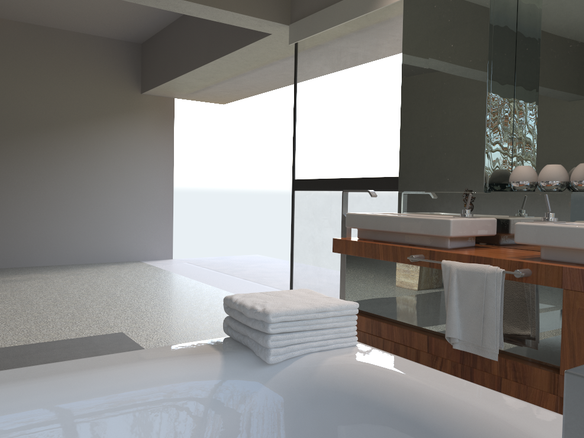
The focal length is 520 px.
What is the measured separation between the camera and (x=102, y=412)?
1230mm

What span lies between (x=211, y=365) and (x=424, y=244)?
150cm

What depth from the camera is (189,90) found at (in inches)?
271

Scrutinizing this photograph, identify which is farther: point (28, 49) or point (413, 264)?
point (28, 49)

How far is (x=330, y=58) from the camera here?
380 inches

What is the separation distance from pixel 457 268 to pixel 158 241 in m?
5.87

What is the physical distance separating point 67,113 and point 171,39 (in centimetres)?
169

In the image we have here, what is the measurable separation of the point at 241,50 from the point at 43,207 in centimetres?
345

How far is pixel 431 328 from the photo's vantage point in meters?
2.50

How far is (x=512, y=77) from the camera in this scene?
2806mm

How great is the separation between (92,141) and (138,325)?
155 inches

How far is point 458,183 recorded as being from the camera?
2.84 m

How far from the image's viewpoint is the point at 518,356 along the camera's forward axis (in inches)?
83.9

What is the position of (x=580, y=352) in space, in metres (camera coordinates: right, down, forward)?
(1.03, 0.48, 1.88)

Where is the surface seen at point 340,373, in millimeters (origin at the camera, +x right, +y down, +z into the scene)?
(127, 404, 1379)

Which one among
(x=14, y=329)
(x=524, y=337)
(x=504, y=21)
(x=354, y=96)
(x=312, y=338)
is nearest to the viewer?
(x=312, y=338)

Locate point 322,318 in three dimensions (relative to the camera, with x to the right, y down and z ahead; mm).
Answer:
(86, 283, 1494)

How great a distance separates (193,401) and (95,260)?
6.11 m

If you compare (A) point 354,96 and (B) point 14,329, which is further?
(A) point 354,96

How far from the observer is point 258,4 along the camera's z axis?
13.2 feet

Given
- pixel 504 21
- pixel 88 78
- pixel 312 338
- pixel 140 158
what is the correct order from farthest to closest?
pixel 140 158 > pixel 88 78 > pixel 504 21 > pixel 312 338

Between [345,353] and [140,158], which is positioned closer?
[345,353]

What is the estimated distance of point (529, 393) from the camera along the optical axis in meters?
2.04
